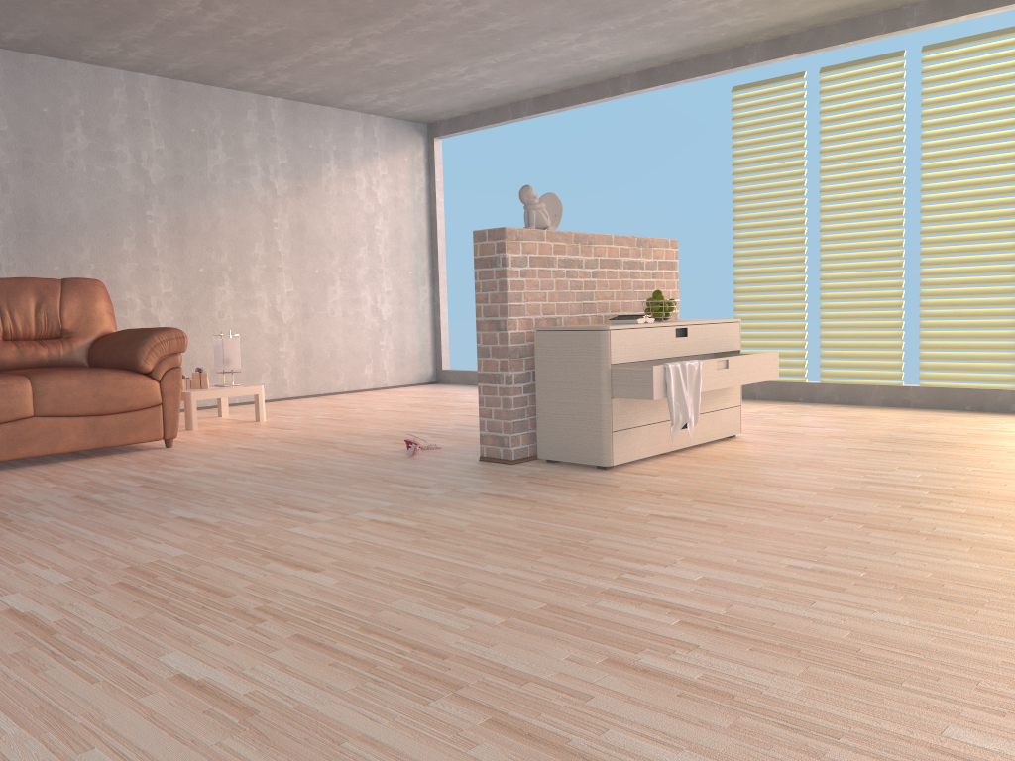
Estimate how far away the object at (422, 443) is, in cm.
447.5
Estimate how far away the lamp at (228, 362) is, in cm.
592.5
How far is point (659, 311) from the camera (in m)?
4.335
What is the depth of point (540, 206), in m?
4.098
